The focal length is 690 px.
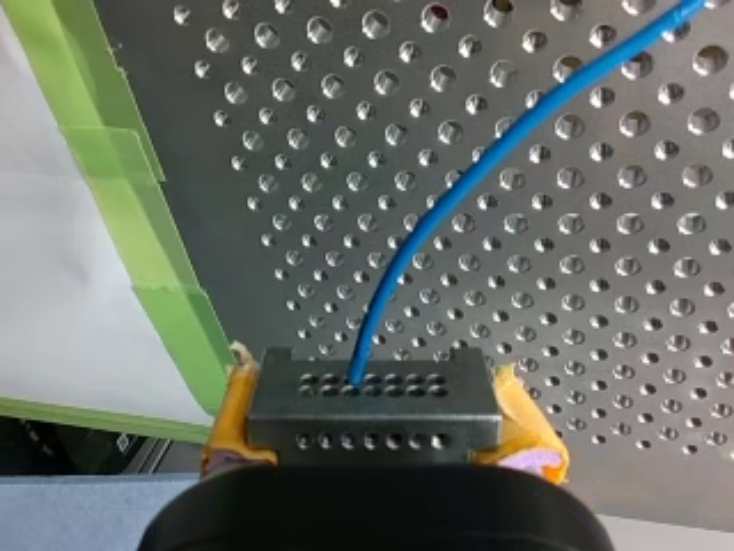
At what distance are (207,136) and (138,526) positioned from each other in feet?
1.06

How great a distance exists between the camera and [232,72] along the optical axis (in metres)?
0.26

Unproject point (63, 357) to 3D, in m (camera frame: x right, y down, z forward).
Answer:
(-0.195, 0.052, 0.443)

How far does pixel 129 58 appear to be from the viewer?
10.56 inches

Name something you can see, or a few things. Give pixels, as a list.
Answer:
- blue cable [469,187]

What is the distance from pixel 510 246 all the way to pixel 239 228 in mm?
121

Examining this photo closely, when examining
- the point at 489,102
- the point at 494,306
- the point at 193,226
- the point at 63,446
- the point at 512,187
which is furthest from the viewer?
the point at 63,446

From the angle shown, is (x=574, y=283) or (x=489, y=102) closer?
(x=489, y=102)

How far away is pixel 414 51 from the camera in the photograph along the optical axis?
23.4 centimetres

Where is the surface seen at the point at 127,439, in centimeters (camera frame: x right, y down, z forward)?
(-34.8, 23.8, 99.5)

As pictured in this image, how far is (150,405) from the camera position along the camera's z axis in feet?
1.48

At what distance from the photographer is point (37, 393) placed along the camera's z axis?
0.49 m

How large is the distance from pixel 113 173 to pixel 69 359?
179mm

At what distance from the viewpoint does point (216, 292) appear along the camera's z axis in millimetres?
348

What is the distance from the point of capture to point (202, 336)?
377mm

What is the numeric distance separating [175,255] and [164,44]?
0.366 ft

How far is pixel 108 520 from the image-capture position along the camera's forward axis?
0.48m

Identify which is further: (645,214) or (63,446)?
(63,446)
